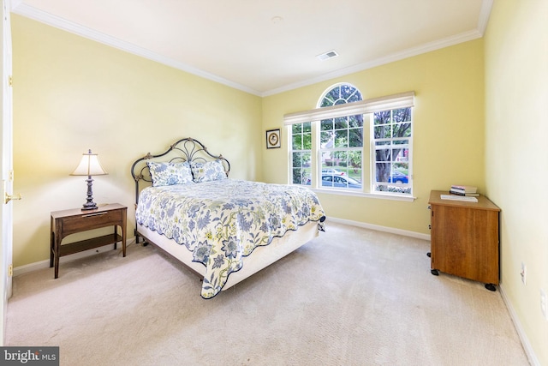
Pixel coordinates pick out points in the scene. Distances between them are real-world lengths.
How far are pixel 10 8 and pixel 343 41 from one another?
3747 millimetres

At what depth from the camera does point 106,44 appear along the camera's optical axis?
9.71ft

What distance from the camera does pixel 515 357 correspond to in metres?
1.35

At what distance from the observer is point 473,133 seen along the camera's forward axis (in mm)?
2895

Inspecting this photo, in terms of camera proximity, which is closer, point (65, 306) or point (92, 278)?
point (65, 306)

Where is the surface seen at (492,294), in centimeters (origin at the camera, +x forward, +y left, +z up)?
(196, -194, -99)

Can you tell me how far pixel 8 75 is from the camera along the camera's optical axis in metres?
1.94

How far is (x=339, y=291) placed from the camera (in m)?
2.05

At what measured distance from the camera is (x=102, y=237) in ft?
9.45

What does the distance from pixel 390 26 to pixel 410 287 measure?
297 cm

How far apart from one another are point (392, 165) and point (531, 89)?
2281 mm

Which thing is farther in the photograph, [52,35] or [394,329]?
[52,35]

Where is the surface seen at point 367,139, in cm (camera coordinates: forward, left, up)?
(380, -161, 75)

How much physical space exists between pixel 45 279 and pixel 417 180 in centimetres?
476

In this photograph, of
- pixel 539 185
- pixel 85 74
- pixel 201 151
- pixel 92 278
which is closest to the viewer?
pixel 539 185

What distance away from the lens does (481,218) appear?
2.07m

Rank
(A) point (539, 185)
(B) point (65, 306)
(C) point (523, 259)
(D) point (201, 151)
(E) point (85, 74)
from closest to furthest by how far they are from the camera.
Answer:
(A) point (539, 185) → (C) point (523, 259) → (B) point (65, 306) → (E) point (85, 74) → (D) point (201, 151)

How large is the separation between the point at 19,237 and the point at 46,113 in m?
1.40

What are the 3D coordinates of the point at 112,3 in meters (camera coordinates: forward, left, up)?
(2.30, 1.68, 1.87)

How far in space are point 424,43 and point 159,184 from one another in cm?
425

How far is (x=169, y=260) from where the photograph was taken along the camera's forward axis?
2.72 meters

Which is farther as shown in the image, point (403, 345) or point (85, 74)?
point (85, 74)

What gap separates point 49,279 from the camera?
2268mm
